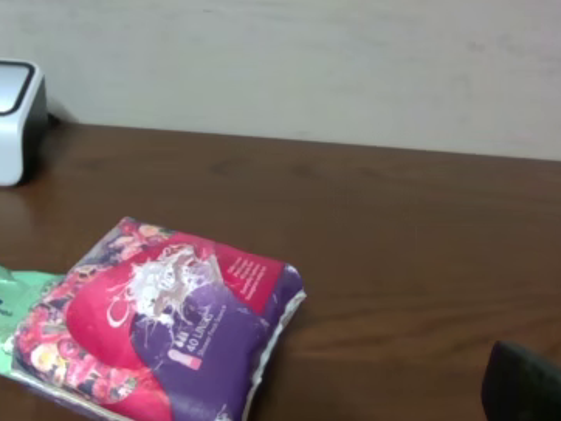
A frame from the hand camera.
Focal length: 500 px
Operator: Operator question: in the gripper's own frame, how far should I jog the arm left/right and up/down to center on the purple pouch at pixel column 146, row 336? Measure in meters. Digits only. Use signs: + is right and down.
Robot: [-0.038, 0.088]
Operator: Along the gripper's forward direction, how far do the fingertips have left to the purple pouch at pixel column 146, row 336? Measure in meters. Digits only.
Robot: 0.125
